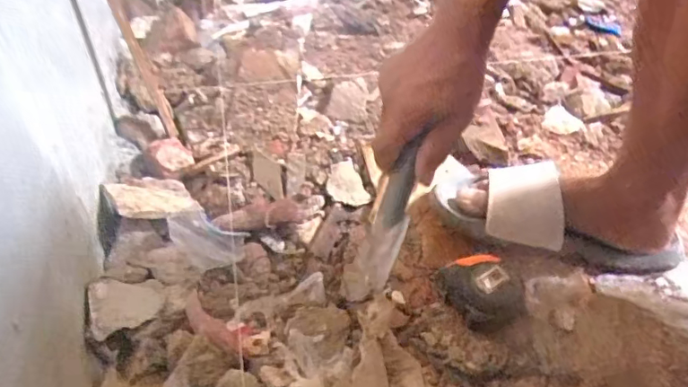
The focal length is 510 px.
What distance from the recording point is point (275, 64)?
807mm

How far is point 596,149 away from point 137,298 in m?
0.614

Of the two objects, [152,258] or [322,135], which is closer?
[152,258]

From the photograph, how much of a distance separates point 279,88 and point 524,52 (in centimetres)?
43.0

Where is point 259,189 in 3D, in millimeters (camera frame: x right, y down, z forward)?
(-103, -5, 621)

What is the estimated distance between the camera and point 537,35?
916 mm

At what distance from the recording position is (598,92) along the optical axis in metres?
0.814

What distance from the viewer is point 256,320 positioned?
0.483 meters

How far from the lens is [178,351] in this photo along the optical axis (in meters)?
0.436

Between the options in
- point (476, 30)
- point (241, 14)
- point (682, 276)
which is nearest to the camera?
point (476, 30)

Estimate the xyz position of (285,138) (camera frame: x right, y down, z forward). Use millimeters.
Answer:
(-77, -73, 675)

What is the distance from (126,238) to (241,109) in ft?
0.830

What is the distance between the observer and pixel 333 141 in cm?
66.4

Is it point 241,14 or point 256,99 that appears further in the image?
point 241,14

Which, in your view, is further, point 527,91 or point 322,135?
point 527,91

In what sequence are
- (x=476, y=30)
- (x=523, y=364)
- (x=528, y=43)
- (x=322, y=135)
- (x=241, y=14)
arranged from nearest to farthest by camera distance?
(x=476, y=30) < (x=523, y=364) < (x=322, y=135) < (x=528, y=43) < (x=241, y=14)

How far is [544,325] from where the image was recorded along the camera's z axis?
0.480 meters

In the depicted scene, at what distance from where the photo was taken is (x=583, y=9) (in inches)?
41.44

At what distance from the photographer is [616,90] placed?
85.0cm

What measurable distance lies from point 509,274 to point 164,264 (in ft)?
1.132

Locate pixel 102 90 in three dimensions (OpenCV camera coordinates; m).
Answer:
(-0.318, -0.136, 0.673)

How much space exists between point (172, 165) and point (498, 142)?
419 millimetres

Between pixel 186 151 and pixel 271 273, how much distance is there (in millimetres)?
221
